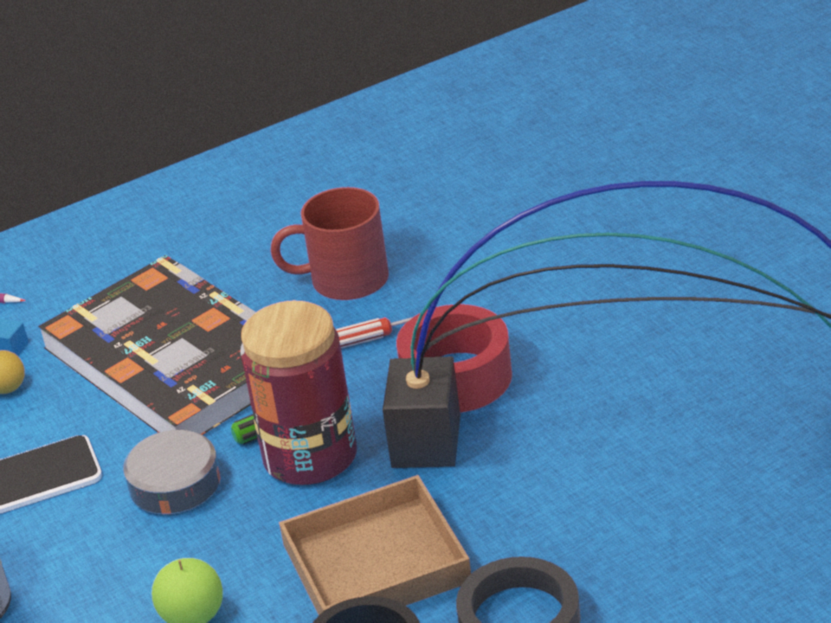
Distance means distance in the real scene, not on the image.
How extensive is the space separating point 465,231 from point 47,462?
52.0 centimetres

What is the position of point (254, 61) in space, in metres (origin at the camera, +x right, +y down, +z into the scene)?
(-0.314, -0.489, 3.931)

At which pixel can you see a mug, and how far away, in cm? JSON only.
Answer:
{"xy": [339, 244], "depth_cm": 201.4}

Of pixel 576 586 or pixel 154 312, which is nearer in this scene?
pixel 576 586

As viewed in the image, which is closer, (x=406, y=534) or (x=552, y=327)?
(x=406, y=534)

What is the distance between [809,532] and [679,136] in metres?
0.648

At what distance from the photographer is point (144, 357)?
6.452ft

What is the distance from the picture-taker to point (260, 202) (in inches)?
87.41

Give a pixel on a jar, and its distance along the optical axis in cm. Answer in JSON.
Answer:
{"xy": [298, 392], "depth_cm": 176.2}

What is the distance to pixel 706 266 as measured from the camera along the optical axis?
203.7 cm

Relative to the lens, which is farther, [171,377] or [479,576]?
[171,377]

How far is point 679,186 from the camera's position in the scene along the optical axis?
67.50 inches

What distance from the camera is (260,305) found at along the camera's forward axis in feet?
6.772

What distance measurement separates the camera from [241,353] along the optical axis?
5.846 ft

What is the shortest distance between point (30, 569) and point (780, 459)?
67.3cm

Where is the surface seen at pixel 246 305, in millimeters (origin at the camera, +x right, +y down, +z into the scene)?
(-174, -7, 2068)

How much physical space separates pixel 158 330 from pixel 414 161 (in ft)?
1.328

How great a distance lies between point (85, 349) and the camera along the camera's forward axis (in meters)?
1.988

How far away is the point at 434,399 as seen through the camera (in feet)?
5.893
